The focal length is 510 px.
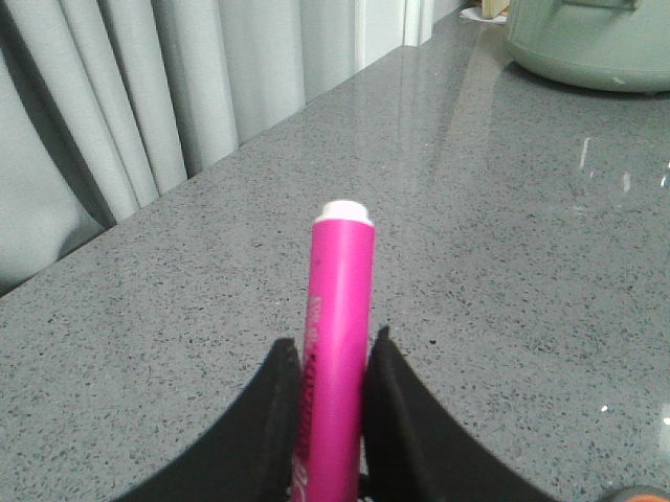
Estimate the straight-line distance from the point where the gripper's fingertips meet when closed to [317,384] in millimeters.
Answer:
14

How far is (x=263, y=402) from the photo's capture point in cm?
8.5

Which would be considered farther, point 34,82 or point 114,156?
point 114,156

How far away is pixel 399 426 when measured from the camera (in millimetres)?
79

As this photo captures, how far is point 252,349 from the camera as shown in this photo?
11.53 inches

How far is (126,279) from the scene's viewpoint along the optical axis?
34.3 cm

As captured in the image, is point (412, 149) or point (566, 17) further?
point (566, 17)

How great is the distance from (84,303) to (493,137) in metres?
0.384

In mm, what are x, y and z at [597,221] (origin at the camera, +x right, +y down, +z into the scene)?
(194, -7, 386)

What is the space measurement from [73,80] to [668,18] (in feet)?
1.725

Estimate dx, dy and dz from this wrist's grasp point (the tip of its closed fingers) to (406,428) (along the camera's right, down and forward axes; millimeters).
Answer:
(11, -3, -38)

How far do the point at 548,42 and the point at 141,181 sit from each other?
0.453 meters

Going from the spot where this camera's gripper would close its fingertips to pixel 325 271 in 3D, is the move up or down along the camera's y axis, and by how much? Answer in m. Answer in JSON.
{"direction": "up", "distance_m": 0.024}

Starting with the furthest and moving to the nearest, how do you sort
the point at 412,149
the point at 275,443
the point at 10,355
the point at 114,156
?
the point at 412,149, the point at 114,156, the point at 10,355, the point at 275,443

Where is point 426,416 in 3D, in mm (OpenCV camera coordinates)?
(14, 29, 82)

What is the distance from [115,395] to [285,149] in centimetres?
28.5

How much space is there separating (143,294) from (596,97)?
51.2cm

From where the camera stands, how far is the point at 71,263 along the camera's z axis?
35.7 cm

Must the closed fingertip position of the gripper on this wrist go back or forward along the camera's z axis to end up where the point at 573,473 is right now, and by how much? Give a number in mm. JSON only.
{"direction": "forward", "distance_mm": 115}

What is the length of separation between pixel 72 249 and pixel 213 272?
149 mm

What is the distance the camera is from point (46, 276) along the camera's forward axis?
1.136 feet

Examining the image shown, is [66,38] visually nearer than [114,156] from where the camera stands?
Yes

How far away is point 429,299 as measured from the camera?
1.058 feet

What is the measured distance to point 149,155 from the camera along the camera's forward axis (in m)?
0.441

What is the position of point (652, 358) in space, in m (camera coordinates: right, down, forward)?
(0.172, 0.069, 0.283)

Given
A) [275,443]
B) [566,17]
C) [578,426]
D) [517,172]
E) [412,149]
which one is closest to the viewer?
[275,443]

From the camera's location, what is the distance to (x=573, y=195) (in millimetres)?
416
